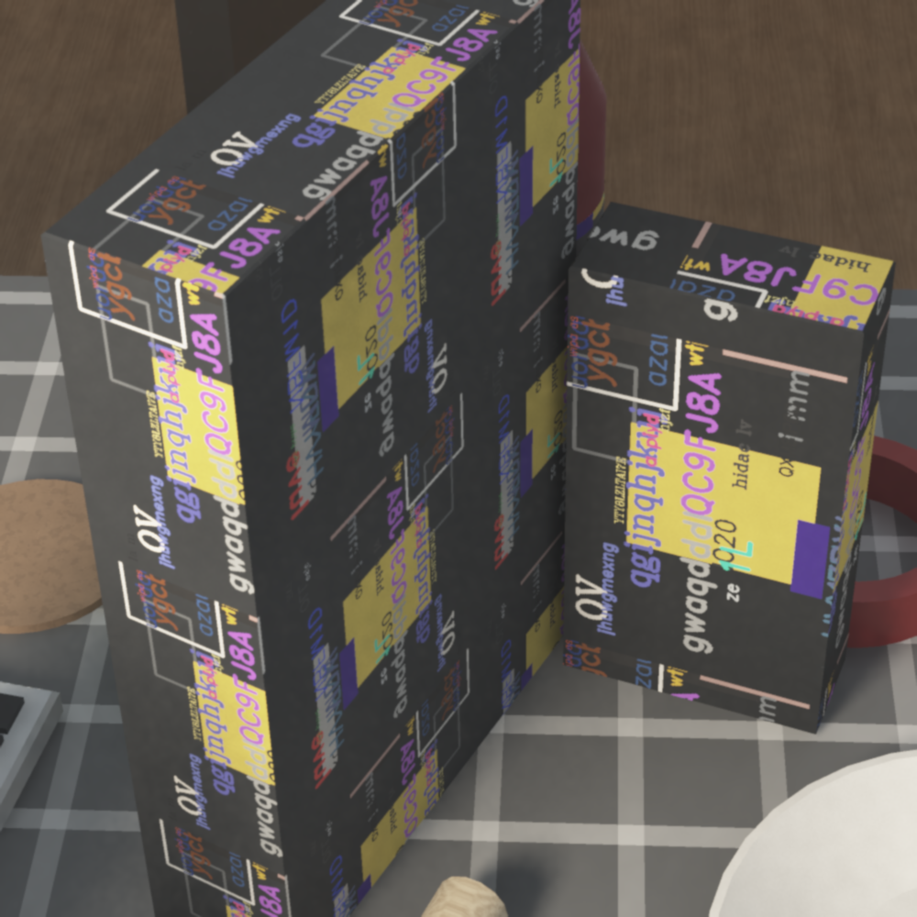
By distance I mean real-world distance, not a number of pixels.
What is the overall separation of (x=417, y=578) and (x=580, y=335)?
9.8cm

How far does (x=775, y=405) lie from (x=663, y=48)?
6.556ft

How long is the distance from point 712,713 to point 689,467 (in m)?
0.114

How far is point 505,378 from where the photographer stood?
752 mm

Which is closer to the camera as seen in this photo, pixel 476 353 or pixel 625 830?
pixel 476 353

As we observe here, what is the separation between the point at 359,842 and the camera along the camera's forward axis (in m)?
0.770

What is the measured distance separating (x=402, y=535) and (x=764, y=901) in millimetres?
175

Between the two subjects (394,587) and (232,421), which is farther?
(394,587)

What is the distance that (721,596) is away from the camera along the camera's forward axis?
0.816m

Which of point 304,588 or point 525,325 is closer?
point 304,588

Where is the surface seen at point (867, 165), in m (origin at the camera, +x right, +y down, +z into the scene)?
(0.440, -0.315, 2.501)

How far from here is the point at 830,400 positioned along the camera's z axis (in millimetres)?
742

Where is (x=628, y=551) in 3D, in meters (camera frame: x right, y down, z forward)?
(0.060, 0.033, 0.819)

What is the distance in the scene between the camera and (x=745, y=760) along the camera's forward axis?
83.3cm

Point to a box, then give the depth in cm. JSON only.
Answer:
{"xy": [718, 458], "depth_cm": 77.6}

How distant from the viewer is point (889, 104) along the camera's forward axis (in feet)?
8.502

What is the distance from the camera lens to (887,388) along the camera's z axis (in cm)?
99.1

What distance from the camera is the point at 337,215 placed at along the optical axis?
0.617 metres
